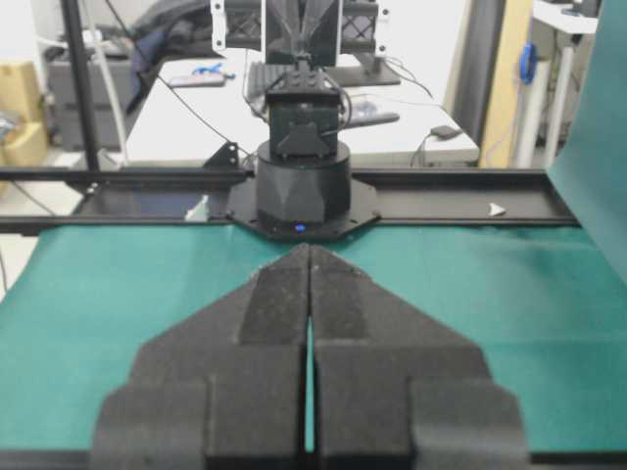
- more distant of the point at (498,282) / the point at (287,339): the point at (498,282)
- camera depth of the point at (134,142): 111.1 centimeters
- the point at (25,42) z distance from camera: 328.7 centimeters
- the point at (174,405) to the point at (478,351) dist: 4.5 centimeters
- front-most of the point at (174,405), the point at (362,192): the point at (174,405)
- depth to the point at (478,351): 9.5 centimeters
